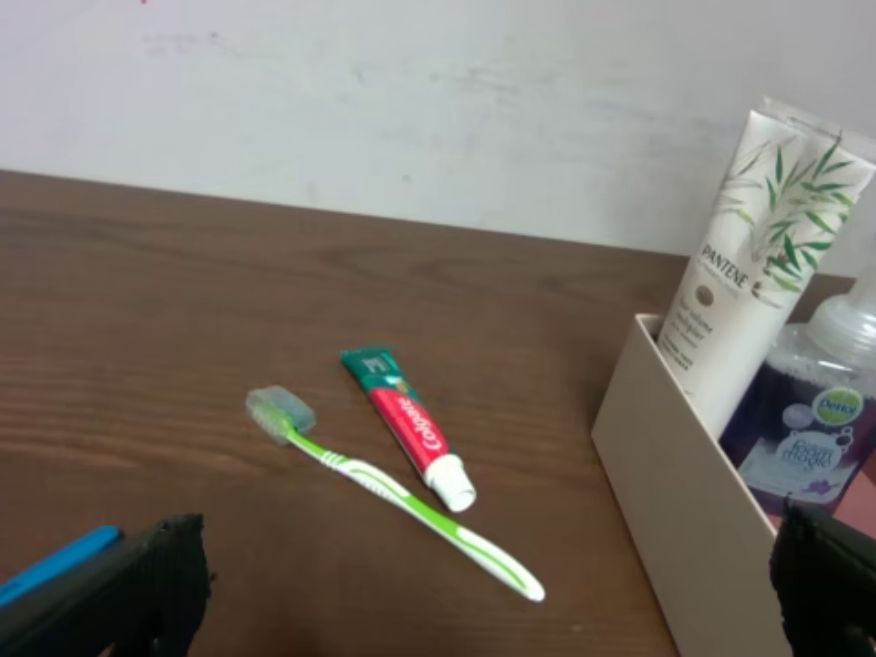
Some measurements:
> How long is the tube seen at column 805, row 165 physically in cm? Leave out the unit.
12.7
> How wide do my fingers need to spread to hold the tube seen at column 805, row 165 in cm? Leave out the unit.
5.0
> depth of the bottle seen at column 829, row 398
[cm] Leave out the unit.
30.2
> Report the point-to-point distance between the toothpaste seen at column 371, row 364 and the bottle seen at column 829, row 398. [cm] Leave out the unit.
25.9
